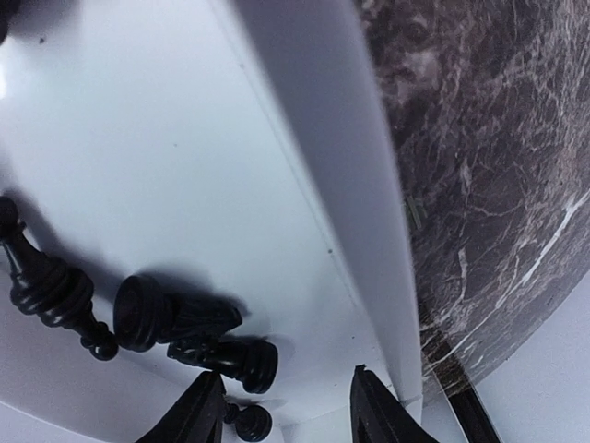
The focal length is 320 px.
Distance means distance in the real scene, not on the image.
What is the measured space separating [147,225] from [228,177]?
2.0cm

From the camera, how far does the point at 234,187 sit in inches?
2.37

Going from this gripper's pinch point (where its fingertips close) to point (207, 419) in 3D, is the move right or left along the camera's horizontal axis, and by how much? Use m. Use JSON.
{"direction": "left", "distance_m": 0.023}

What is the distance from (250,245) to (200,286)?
0.02 meters

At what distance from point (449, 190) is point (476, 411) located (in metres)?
0.43

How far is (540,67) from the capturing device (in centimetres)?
6.1

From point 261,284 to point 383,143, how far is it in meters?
0.05

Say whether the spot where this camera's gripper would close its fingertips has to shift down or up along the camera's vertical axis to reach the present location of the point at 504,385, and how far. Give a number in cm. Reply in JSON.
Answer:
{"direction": "down", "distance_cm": 16.3}

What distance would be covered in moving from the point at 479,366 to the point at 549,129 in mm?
262

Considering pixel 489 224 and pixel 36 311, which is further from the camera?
pixel 489 224

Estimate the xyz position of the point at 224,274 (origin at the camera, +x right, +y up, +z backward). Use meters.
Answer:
(-0.015, -0.013, -0.075)

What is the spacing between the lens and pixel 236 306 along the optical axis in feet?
0.28

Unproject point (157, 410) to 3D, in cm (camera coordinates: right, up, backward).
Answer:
(-4.6, -6.7, -9.3)

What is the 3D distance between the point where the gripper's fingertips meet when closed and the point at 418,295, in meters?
0.06

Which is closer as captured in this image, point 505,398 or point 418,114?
point 418,114

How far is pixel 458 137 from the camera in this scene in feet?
0.23

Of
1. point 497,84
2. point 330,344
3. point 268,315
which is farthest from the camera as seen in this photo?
point 330,344

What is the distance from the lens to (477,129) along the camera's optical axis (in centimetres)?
7.0

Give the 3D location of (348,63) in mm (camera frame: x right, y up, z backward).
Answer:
(11, 29, -52)

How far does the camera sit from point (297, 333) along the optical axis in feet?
0.33

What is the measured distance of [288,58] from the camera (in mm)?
48

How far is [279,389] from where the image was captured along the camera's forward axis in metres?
0.13

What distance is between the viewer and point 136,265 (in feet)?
0.22

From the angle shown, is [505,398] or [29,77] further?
[505,398]

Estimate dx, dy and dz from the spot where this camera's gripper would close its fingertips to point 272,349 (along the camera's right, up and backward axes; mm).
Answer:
(-5, 12, -1)

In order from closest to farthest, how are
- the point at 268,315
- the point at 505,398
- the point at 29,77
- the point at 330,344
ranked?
the point at 29,77 → the point at 268,315 → the point at 330,344 → the point at 505,398

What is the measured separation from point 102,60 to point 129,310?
0.05 metres
